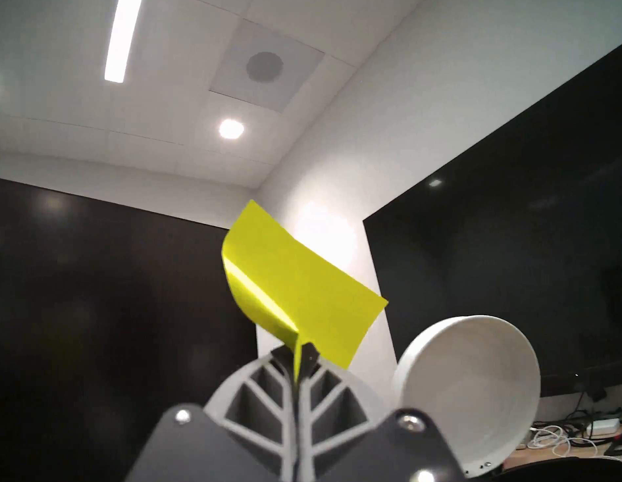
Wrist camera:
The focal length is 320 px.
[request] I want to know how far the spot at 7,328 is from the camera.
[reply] Depth: 0.21 metres.
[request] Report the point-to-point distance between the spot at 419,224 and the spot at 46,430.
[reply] Around 1.55 metres, point to point.
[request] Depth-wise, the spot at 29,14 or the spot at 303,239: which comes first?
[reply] The spot at 29,14 is closer to the camera.
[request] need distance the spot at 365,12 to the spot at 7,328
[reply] roughly 2.27 metres
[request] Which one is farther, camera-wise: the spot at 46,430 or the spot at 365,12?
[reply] The spot at 365,12 is farther.
